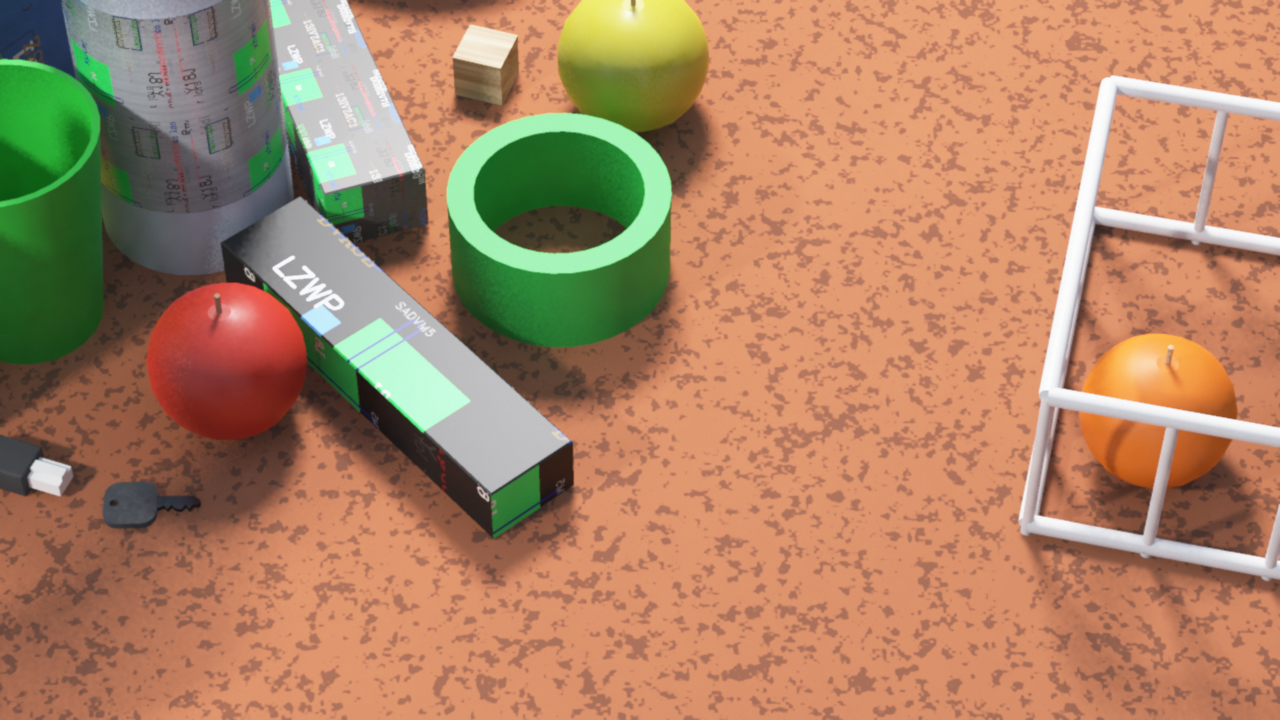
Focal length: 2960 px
How much distance separates the camera from the cube at pixel [486, 64]? Report lengths in metres.
=> The depth is 1.39 m.
what is distance between the cube at pixel [486, 64] and the plug at pixel [30, 469]
Report lengths in metres.
=> 0.30 m
Distance between pixel [1057, 163] and the box at pixel [405, 369] please
Report lengths in metres.
=> 0.34 m
Is the plug at pixel [30, 469] out past 0.7 m from the camera?
=> yes
Please tell me the depth of the box at pixel [405, 369] as seen from the camera. Report lengths in metres.
=> 1.26 m from the camera.
What's the 3D distance pixel [737, 85] to pixel [227, 275]? Report lengths in metres.
=> approx 0.27 m
What's the depth to pixel [227, 275]? Report lengths in metres.
=> I'd estimate 1.32 m.
